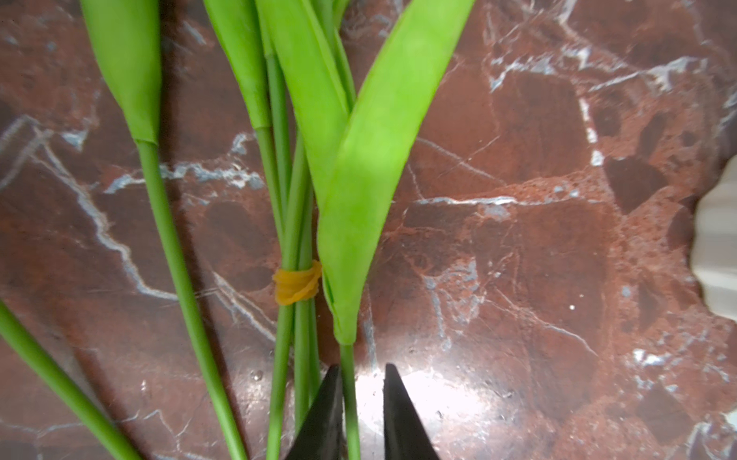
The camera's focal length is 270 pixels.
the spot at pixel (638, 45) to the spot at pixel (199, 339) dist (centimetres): 21
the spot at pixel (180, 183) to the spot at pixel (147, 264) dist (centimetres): 3
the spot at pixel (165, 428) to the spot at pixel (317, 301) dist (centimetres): 8
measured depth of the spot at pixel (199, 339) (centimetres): 10
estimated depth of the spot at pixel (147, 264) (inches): 4
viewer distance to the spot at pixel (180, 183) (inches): 4
